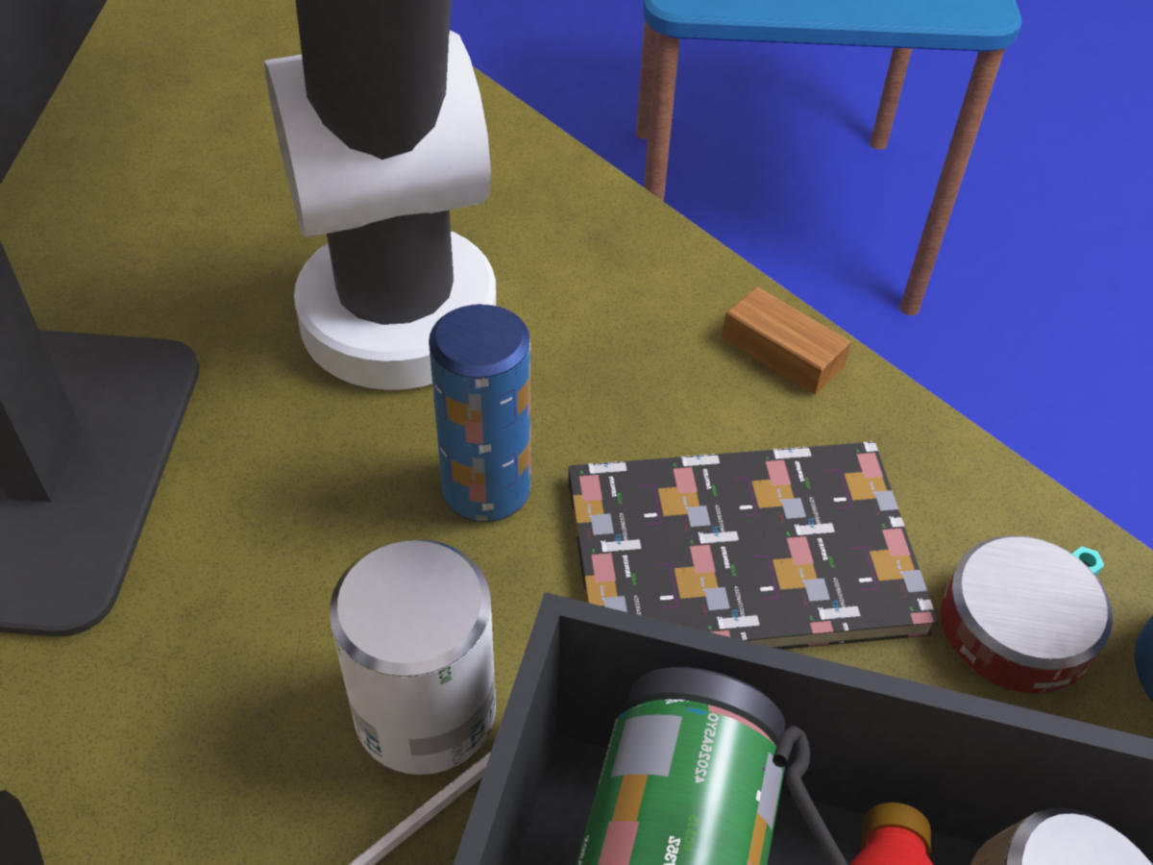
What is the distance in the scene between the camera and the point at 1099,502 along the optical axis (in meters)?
1.587

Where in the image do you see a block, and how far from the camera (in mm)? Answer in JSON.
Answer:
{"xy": [786, 339], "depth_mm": 810}

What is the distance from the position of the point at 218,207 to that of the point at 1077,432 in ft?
3.919

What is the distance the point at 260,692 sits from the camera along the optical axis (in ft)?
2.193

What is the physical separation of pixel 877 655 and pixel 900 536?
7.5 centimetres

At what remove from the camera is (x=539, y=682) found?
54.7cm

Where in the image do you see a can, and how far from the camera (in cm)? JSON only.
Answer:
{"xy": [1025, 614], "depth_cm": 67.0}

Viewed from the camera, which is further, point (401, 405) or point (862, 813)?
point (401, 405)

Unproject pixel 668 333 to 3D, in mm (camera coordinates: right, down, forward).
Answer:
(62, -66, 847)

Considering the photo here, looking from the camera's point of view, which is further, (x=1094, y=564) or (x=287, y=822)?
(x=1094, y=564)

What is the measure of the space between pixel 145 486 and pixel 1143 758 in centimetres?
54.6

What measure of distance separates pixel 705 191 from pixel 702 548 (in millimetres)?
1323

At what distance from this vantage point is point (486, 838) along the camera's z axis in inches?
19.59

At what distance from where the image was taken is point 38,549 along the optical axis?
0.711 m

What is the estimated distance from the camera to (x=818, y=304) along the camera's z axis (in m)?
1.804

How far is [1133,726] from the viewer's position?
669mm

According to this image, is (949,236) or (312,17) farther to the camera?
(949,236)

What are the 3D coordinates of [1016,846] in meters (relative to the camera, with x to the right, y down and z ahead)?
(0.172, 0.162, 0.493)

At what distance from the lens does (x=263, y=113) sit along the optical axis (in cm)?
99.1
